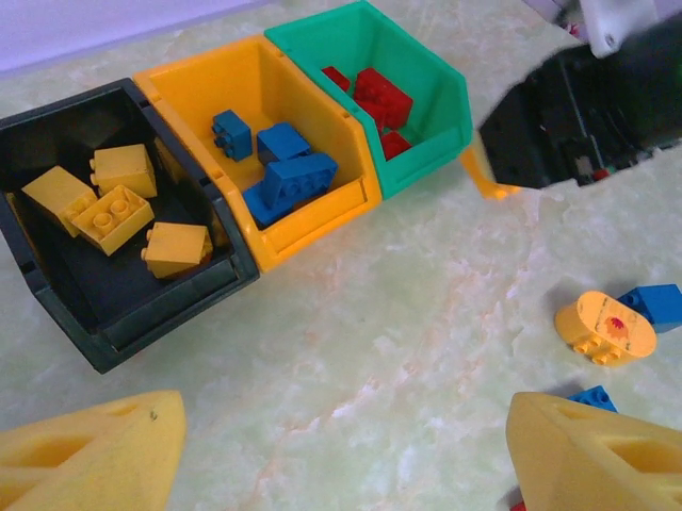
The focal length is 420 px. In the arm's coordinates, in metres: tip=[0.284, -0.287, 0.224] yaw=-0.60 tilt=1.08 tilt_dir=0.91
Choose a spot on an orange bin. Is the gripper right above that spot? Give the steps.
Orange bin: at (245, 77)
Going straight down, the gripper lands at: (304, 472)
Error right in the image: about -0.079 m
Error up in the image: about 0.313 m
Image right, in the arm's axes = (cos(yaw), sin(yaw)) = (cos(-0.60), sin(-0.60)) = (0.825, -0.565)
Image up, in the arm's axes = (-sin(yaw), cos(yaw)) = (0.565, 0.825)
Move = error right * image right + error up * image up = -0.079 * (0.825, -0.565) + 0.313 * (0.565, 0.825) = (0.112, 0.303) m
Goal = tip + move = (0.284, -0.287) + (0.112, 0.303) = (0.396, 0.016) m
Distance to move = sqrt(0.112^2 + 0.303^2) = 0.323 m
Lined up (within 0.02 m)? 0.323 >= 0.02, so no
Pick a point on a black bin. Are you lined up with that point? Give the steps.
Black bin: at (108, 302)
Going straight down, the gripper lands at: (304, 472)
Error right in the image: about -0.152 m
Error up in the image: about 0.106 m
Image right, in the arm's axes = (cos(yaw), sin(yaw)) = (cos(-0.60), sin(-0.60)) = (0.825, -0.565)
Image up, in the arm's axes = (-sin(yaw), cos(yaw)) = (0.565, 0.825)
Move = error right * image right + error up * image up = -0.152 * (0.825, -0.565) + 0.106 * (0.565, 0.825) = (-0.066, 0.173) m
Goal = tip + move = (0.284, -0.287) + (-0.066, 0.173) = (0.218, -0.114) m
Distance to move = sqrt((-0.066)^2 + 0.173^2) = 0.185 m
Lined up (within 0.02 m)? 0.185 >= 0.02, so no
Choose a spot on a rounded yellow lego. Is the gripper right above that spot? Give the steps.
Rounded yellow lego: at (602, 329)
Going straight down, the gripper lands at: (304, 472)
Error right in the image: about 0.217 m
Error up in the image: about 0.100 m
Image right, in the arm's axes = (cos(yaw), sin(yaw)) = (cos(-0.60), sin(-0.60)) = (0.825, -0.565)
Image up, in the arm's axes = (-sin(yaw), cos(yaw)) = (0.565, 0.825)
Move = error right * image right + error up * image up = 0.217 * (0.825, -0.565) + 0.100 * (0.565, 0.825) = (0.236, -0.040) m
Goal = tip + move = (0.284, -0.287) + (0.236, -0.040) = (0.520, -0.327) m
Distance to move = sqrt(0.236^2 + (-0.040)^2) = 0.239 m
Lined up (within 0.02 m)? 0.239 >= 0.02, so no
